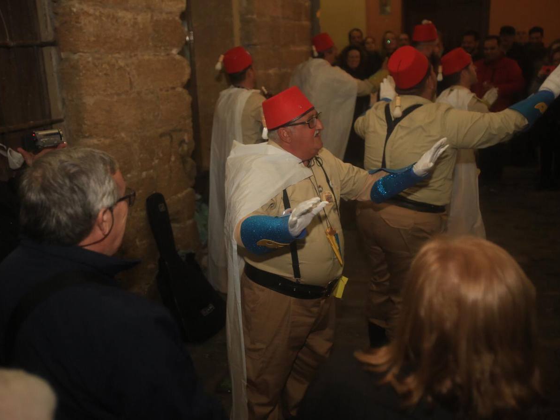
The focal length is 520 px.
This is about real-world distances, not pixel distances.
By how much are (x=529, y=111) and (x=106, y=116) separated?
261 centimetres

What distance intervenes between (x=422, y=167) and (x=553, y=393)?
1639mm

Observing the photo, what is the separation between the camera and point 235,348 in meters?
2.64

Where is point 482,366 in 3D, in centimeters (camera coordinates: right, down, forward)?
(47, 37, 122)

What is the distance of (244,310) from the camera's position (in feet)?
8.63

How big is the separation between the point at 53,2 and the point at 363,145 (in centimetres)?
474

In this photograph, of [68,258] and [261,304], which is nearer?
[68,258]

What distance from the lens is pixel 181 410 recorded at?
146cm

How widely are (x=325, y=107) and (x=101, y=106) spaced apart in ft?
8.90

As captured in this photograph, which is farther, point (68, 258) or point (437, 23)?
point (437, 23)

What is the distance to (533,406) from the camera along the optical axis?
4.13 ft

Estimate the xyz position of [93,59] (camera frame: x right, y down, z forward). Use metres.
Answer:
(-1.17, -0.95, 3.32)

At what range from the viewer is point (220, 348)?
3761 mm

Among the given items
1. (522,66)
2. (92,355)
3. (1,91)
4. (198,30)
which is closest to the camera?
(92,355)

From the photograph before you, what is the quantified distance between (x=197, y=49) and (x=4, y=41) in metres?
2.70

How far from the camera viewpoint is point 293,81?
586 cm

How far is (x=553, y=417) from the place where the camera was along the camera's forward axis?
2829 mm

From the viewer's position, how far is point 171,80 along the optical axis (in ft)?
13.2

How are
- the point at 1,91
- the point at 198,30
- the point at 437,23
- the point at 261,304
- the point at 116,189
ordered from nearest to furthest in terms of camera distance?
1. the point at 116,189
2. the point at 261,304
3. the point at 1,91
4. the point at 198,30
5. the point at 437,23

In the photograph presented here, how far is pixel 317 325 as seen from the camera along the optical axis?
8.92 ft

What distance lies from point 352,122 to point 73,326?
505 cm

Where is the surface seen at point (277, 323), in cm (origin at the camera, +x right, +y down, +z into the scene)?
(-1, 55, 253)
